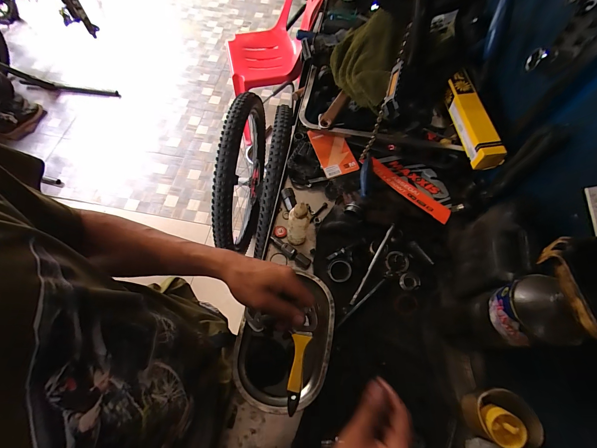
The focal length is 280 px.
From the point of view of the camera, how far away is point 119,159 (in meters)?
1.706

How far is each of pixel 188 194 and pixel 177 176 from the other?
0.460 ft

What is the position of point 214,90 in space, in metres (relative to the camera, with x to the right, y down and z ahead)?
(-0.576, -0.923, 1.943)

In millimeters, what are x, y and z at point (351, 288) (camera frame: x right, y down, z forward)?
(101, 121, 534)

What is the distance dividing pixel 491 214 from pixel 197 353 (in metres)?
0.483

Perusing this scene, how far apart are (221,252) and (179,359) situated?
13.6 centimetres

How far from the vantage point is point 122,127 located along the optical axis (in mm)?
1826

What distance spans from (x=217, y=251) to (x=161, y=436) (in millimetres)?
199

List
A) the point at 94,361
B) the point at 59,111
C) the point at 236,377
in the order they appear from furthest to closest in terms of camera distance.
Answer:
the point at 59,111 > the point at 236,377 > the point at 94,361

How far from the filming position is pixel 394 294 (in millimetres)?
530

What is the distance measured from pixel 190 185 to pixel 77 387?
5.083ft

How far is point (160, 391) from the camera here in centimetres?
27.8

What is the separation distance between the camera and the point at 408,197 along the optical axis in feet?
1.849

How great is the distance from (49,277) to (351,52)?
608 millimetres

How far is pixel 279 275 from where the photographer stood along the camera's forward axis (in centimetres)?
36.1

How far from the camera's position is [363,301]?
514 mm

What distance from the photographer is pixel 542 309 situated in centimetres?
30.1

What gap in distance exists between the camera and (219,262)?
366mm

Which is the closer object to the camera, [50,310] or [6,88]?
[50,310]

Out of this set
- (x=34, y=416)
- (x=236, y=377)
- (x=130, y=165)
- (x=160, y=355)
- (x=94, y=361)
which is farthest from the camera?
(x=130, y=165)

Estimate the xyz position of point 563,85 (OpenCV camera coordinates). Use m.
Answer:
(0.390, -0.205, 0.416)

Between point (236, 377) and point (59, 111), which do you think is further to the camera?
point (59, 111)

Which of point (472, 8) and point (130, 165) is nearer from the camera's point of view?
point (472, 8)
